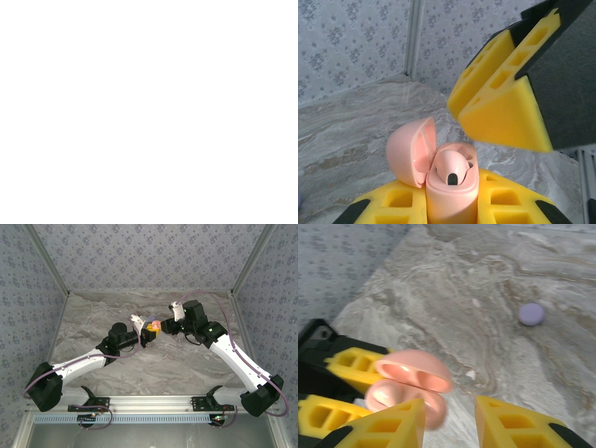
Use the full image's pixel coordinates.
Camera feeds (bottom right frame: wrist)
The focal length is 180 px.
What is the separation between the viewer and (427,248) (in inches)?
24.57

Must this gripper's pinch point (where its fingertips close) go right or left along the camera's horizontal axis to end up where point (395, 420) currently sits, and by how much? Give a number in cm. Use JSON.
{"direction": "left", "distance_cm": 2.2}

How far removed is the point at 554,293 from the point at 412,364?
0.398m

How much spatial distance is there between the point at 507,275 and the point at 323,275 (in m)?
0.586

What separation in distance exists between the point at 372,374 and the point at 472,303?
0.371 m

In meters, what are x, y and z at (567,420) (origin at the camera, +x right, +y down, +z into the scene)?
(0.192, 0.135, 0.288)

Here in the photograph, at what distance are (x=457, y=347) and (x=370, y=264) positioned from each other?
534 millimetres

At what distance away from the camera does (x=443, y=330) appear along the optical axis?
0.452m

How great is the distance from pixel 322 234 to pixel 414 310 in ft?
1.264

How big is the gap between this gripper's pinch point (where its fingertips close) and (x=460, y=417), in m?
0.284

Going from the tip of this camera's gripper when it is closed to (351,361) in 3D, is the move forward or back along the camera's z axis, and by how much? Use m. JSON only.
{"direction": "forward", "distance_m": 0.032}

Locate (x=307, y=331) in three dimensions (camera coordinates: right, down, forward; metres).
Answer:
(-0.107, -0.004, 0.137)

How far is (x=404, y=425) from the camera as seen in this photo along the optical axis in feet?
0.211

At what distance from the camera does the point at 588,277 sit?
37.9cm

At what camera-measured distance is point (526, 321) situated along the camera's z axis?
370 millimetres

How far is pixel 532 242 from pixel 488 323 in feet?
0.846

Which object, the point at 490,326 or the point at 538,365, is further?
the point at 490,326

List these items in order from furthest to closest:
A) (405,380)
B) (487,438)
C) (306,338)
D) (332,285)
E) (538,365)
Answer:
1. (332,285)
2. (538,365)
3. (306,338)
4. (405,380)
5. (487,438)

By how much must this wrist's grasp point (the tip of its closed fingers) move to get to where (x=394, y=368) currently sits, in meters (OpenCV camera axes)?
(-0.032, -0.017, 0.014)

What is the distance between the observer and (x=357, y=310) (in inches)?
23.91

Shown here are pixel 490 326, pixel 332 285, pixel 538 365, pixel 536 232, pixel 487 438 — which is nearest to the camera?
pixel 487 438

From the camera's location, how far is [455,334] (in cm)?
43.3

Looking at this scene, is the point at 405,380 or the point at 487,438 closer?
the point at 487,438

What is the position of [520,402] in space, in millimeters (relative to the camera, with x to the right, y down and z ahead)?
(130, 119, 324)

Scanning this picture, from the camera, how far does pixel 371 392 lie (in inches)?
4.18

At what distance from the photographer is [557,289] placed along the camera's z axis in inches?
15.46

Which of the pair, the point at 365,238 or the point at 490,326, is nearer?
the point at 490,326
